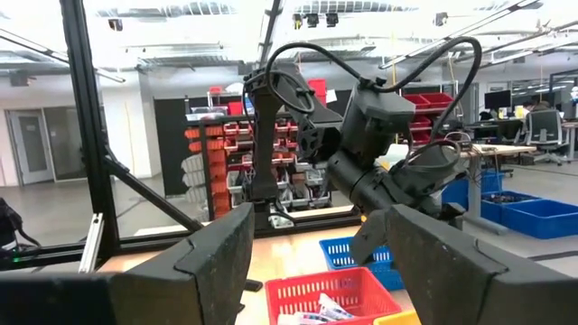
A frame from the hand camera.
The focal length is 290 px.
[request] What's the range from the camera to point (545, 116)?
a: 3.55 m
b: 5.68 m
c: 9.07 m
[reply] a
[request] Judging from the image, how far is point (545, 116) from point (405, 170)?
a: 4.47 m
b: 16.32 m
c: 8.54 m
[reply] a
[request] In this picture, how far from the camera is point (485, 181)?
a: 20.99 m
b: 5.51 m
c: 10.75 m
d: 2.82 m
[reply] d
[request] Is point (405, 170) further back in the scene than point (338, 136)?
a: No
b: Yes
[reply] a
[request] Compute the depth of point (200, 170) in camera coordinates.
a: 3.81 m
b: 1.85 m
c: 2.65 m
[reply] c
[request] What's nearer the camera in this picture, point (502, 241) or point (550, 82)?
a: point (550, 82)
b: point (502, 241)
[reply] b
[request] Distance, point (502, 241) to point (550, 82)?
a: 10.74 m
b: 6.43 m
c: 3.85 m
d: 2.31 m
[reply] c
